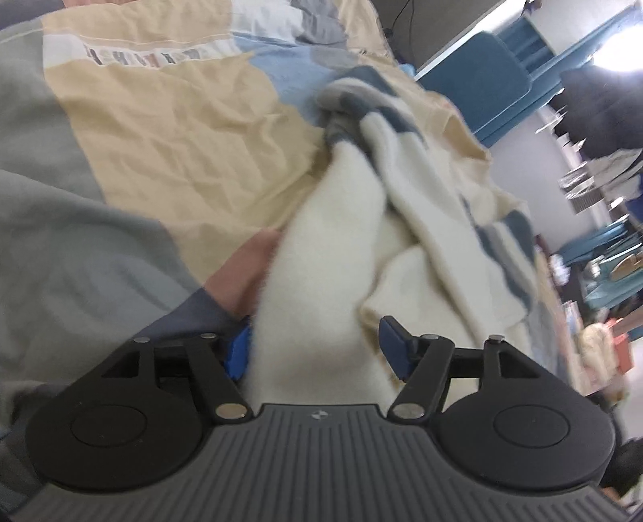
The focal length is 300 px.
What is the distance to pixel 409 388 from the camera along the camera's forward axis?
69 millimetres

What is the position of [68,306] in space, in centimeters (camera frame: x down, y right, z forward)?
(2.4, -11.2, 9.5)

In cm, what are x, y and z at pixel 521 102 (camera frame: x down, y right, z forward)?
(-100.4, 133.7, 152.2)

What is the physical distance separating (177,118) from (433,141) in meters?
0.436

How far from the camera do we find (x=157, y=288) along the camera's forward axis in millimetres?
132

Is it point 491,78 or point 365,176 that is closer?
point 365,176

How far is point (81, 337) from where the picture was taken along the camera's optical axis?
0.315ft

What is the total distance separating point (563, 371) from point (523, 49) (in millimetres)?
1959

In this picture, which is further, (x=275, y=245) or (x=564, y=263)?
(x=564, y=263)

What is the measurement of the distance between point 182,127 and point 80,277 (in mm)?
137

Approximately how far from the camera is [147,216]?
5.63 inches

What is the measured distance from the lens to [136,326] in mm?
118

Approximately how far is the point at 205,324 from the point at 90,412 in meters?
0.092

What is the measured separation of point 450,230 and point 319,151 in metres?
0.156

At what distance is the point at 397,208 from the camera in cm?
26.6

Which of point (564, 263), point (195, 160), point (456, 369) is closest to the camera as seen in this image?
point (456, 369)

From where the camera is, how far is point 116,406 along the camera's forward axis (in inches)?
2.03

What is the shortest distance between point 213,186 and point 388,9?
1.405m

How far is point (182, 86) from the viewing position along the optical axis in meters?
0.205

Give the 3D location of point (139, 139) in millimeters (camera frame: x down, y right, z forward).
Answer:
(-72, -117, 157)

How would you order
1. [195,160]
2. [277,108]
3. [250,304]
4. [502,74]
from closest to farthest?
[250,304] < [195,160] < [277,108] < [502,74]

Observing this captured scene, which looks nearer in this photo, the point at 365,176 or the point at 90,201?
the point at 90,201

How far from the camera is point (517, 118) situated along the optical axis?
63.53 inches
